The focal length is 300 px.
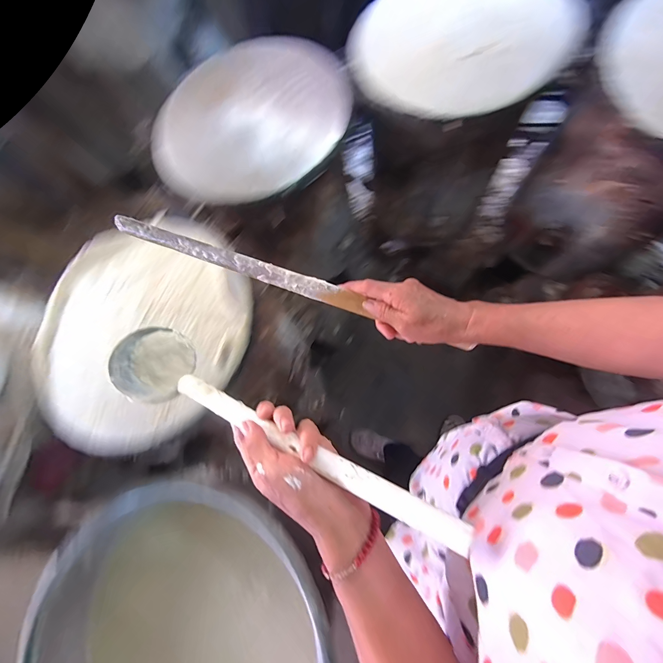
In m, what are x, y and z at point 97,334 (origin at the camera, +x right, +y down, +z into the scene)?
(-0.390, 0.005, 0.501)

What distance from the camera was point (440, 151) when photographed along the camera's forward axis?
61.9cm

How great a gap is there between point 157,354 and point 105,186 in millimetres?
1077

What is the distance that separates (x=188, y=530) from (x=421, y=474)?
0.527 m

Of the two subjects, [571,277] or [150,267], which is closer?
[150,267]

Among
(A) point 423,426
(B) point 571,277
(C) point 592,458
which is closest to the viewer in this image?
(C) point 592,458

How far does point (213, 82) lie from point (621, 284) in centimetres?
108.8

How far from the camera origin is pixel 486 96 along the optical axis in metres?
0.556

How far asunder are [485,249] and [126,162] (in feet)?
4.283

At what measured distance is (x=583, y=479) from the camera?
209 millimetres

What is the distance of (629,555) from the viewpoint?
0.153 meters

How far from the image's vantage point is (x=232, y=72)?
59.4cm

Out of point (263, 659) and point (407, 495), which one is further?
point (263, 659)

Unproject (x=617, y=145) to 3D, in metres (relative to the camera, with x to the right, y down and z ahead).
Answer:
(0.497, -0.323, 0.522)

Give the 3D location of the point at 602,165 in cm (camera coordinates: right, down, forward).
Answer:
(51.4, -31.5, 57.0)

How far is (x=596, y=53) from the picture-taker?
49.6 cm

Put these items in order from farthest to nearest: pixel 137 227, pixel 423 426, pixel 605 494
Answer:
pixel 423 426 → pixel 137 227 → pixel 605 494

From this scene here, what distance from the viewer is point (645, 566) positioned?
0.145 metres

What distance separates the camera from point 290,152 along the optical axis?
1.852 feet

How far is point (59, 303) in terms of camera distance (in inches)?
20.59

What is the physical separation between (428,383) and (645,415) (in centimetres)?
105.2

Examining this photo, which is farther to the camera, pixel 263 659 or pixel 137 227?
pixel 263 659

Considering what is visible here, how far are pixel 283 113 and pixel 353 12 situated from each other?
941 millimetres
